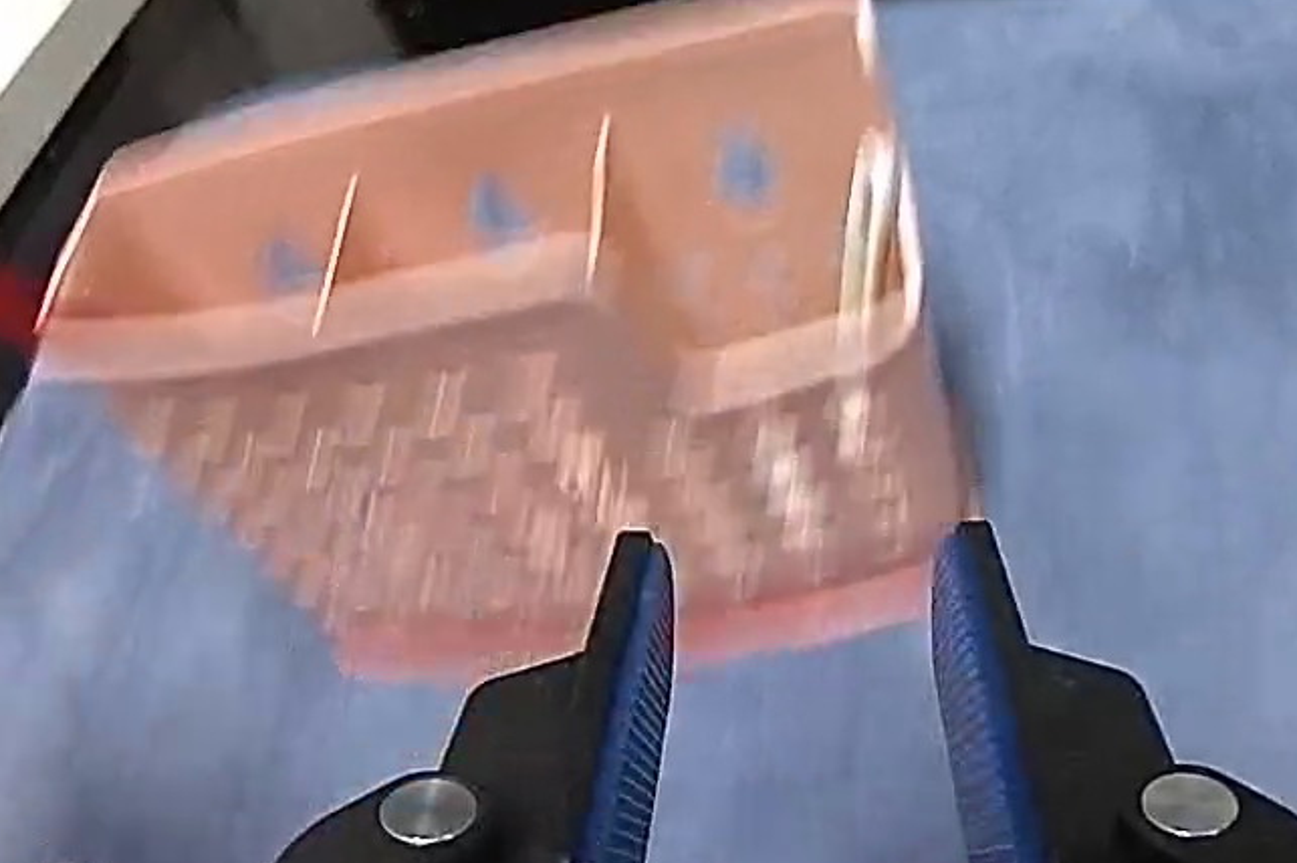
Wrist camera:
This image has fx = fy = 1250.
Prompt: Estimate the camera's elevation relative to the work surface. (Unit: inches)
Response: 11.4 in

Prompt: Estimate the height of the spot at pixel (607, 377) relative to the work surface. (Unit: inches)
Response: 4.5 in

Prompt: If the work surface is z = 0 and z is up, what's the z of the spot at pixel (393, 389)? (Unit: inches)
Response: 4.9 in

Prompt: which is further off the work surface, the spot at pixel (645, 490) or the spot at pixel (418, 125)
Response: The spot at pixel (418, 125)

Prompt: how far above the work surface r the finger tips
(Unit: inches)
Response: 6.8 in

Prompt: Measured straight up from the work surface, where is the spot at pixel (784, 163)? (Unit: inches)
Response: 4.2 in

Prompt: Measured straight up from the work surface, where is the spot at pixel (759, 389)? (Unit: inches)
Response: 4.0 in

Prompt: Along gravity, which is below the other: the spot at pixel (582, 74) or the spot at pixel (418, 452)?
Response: The spot at pixel (418, 452)

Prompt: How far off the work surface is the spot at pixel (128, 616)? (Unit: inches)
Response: 0.0 in

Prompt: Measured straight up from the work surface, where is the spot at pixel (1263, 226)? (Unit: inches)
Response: 0.0 in

